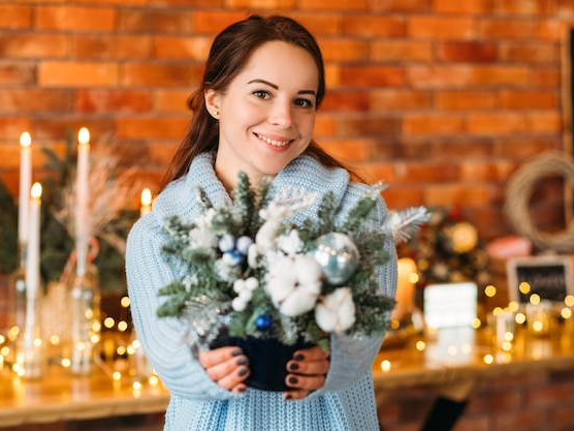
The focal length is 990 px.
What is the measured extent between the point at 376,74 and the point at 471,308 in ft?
2.48

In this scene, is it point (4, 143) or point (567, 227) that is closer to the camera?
point (4, 143)

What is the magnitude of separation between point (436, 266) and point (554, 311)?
36cm

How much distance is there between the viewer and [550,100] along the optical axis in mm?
3220

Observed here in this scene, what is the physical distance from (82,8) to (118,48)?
14 cm

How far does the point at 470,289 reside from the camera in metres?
2.81

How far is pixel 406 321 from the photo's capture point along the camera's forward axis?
8.34 feet

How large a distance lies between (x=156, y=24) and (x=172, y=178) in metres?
1.03

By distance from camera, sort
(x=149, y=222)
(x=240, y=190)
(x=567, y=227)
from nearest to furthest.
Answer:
(x=240, y=190) → (x=149, y=222) → (x=567, y=227)

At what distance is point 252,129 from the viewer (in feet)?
5.19

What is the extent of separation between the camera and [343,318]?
4.00ft

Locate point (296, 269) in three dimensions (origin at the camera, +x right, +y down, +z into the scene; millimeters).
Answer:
(12, 65, 1198)

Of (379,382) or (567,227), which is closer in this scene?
(379,382)

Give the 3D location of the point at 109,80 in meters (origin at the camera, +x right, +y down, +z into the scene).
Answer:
(-0.48, -0.36, 2.66)

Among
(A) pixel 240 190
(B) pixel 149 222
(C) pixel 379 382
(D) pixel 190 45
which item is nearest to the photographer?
(A) pixel 240 190

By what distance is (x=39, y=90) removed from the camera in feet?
8.49

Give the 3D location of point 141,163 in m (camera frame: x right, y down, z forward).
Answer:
(-0.40, -0.14, 2.72)

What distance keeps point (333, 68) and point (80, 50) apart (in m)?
0.76

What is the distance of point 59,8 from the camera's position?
2.59 m

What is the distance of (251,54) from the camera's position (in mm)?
1585

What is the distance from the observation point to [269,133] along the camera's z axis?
1.57m

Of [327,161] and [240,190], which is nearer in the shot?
[240,190]

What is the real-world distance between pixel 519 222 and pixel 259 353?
1.95 m
